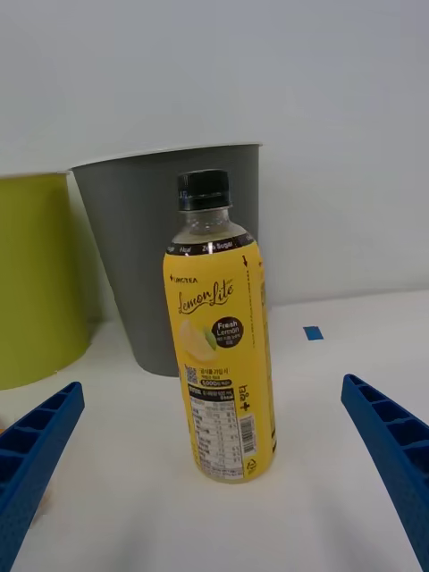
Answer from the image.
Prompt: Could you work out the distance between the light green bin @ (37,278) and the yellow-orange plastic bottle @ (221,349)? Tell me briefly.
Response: Looks like 272 mm.

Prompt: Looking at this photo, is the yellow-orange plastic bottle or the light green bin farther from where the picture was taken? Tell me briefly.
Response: The light green bin, by depth.

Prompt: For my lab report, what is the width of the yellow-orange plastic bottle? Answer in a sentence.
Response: That'd be about 59 mm.

